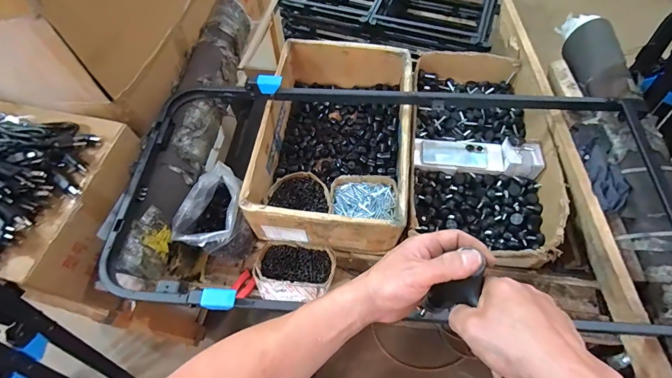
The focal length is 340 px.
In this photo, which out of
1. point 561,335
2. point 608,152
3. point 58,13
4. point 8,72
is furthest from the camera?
point 608,152

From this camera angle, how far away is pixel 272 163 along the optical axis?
35.41 inches

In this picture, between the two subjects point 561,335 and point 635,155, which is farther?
point 635,155

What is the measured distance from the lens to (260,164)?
31.32 inches

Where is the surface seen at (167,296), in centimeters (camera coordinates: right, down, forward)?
(-28.6, 18.2, 58.4)

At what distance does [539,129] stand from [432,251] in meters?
0.68

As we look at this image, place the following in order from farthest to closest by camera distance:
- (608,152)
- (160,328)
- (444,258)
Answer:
(160,328)
(608,152)
(444,258)

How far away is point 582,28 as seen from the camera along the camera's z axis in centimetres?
98.3

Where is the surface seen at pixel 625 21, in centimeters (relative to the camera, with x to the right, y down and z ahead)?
(167.9, -97.2, 199.3)

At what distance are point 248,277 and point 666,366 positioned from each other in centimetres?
79.2

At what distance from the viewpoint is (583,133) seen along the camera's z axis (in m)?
0.81

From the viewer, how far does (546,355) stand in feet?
0.90

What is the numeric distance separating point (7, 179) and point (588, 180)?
3.613 feet

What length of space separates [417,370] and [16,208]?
1282mm

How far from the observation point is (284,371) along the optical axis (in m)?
0.35

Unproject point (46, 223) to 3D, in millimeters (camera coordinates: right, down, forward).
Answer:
(-519, 61, 616)

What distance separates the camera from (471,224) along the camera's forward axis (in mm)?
831

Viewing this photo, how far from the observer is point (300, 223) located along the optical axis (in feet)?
2.39

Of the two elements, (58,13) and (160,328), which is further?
(160,328)

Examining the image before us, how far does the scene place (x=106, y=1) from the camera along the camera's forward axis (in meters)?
0.66

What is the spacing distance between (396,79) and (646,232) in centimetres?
68.2

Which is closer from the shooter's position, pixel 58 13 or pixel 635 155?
pixel 58 13

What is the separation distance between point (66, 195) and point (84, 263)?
0.14m
